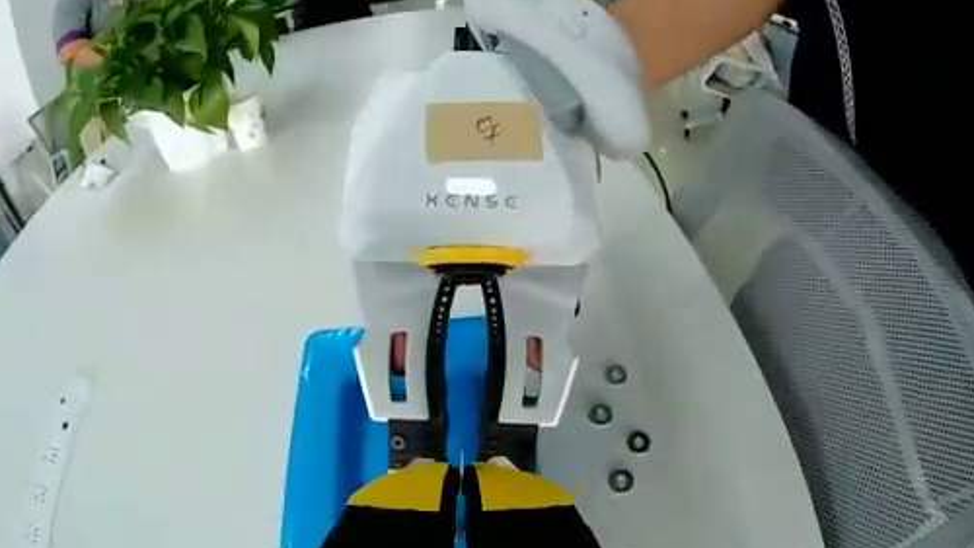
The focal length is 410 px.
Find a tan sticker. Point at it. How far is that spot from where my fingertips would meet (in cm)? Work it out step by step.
Where the fingertips would meet: pixel (468, 472), depth ≈ 11.6 cm
Tan sticker: pixel (474, 131), depth ≈ 8.4 cm
Ahead = object depth − fingertip depth = 8.4 − 11.6 = -3.2 cm
Right of the fingertips ≈ 0.0 cm
Down from the fingertips ≈ -9.0 cm
Distance = √(ahead² + right² + down²) = √((-3.2)² + 0.0² + (-9.0)²) = 9.6 cm
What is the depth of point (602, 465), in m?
0.216
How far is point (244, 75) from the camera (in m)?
0.945
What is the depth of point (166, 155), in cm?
51.7
